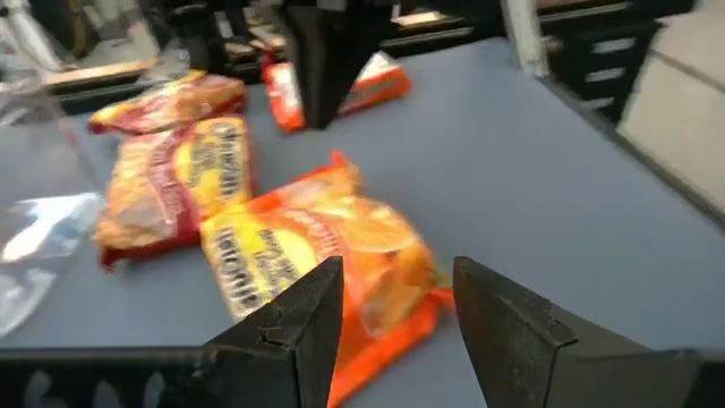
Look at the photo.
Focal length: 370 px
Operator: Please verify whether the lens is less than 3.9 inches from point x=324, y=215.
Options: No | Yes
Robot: No
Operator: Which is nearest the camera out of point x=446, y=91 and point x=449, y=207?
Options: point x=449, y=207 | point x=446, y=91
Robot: point x=449, y=207
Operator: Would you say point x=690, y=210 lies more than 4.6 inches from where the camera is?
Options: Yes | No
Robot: Yes
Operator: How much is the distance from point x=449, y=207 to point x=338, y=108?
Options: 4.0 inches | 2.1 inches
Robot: 4.0 inches
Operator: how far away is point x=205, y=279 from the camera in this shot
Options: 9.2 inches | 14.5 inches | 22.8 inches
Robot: 9.2 inches
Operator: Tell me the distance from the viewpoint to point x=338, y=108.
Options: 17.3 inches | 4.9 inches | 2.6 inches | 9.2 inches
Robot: 9.2 inches
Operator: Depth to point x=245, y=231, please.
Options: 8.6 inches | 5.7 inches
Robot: 8.6 inches
